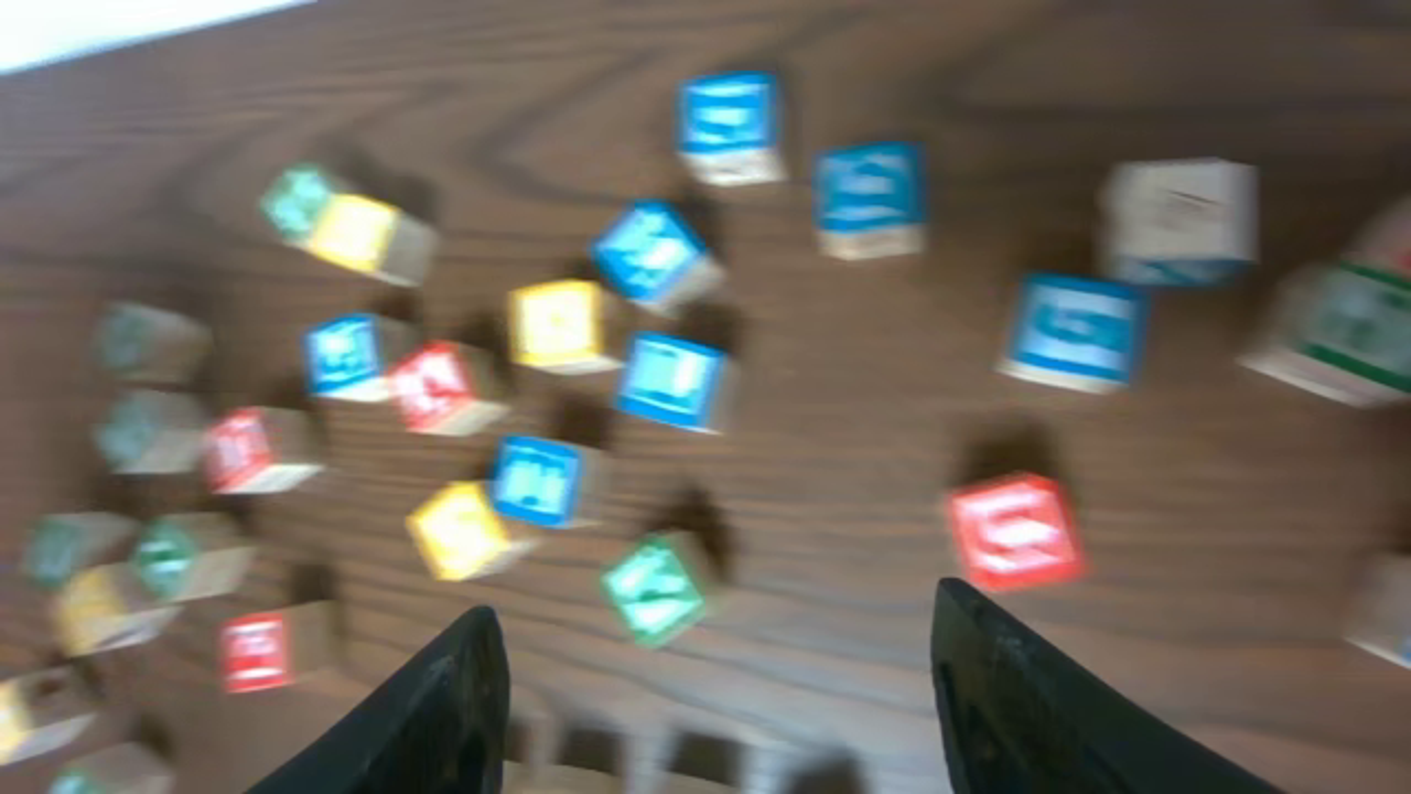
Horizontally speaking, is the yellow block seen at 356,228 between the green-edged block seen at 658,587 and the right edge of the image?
no
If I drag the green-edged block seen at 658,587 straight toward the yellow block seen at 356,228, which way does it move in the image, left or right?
left
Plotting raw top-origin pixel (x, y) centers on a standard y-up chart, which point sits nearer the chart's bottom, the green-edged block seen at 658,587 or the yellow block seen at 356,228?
the yellow block
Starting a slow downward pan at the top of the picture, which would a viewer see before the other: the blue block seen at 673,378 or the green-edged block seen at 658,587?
the blue block
